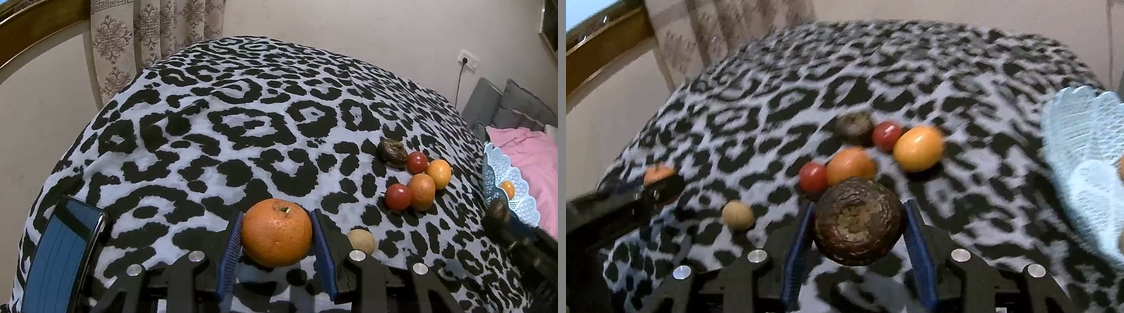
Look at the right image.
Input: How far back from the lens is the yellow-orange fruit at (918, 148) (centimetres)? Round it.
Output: I'd say 21 cm.
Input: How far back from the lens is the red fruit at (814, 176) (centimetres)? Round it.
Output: I'd say 21 cm.
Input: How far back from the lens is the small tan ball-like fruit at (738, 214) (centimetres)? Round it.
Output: I'd say 19 cm.
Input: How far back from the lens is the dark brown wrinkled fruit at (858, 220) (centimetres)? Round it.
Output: I'd say 10 cm.
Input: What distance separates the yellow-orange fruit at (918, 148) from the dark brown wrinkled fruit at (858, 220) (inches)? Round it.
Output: About 5 in, straight-line.
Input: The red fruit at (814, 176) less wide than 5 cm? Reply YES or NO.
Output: YES
